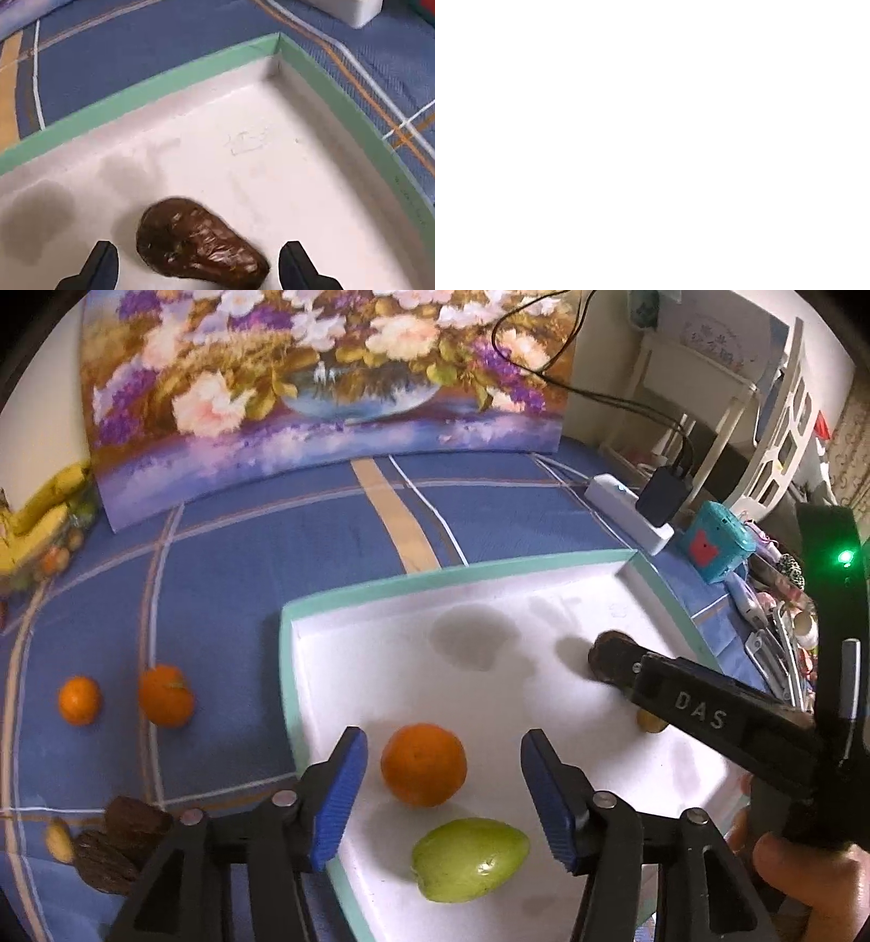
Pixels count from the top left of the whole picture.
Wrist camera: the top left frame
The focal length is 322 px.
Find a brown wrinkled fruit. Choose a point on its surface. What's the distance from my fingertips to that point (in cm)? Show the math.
Where the fingertips would meet: pixel (198, 253), depth ≈ 12.9 cm
Brown wrinkled fruit: pixel (201, 253), depth ≈ 11.8 cm
Forward = object depth − fingertip depth = 11.8 − 12.9 = -1.1 cm
Right of the fingertips ≈ 0.1 cm
Down from the fingertips ≈ -0.3 cm
Straight-line distance = √(forward² + right² + down²) = √((-1.1)² + 0.1² + (-0.3)²) = 1.1 cm
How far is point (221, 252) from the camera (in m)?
0.12
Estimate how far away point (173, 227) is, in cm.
12.2
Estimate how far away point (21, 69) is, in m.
0.25
